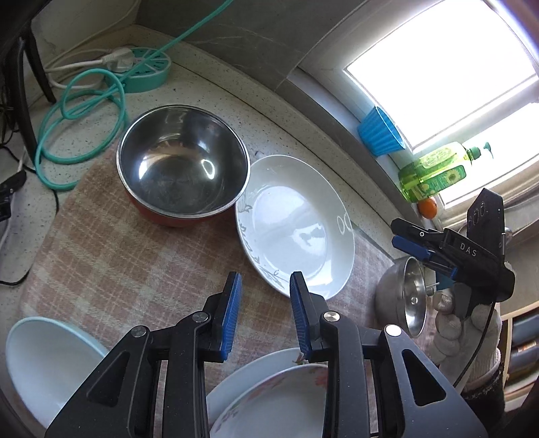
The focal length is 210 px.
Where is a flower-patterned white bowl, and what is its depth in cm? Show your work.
Position in the image: (292, 219)
Edge pixels: (256, 161), (333, 296)
Size in the image = √((333 − 256)² + (296 − 161)²) = 155 px
Real size ≈ 17.7 cm
Distance = focal length × real size / size in the image = 210 × 17.7 / 155 = 24.0 cm
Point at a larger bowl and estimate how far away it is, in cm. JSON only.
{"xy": [182, 163], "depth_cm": 18.6}
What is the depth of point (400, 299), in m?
0.243
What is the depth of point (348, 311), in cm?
26.5
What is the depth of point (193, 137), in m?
0.180
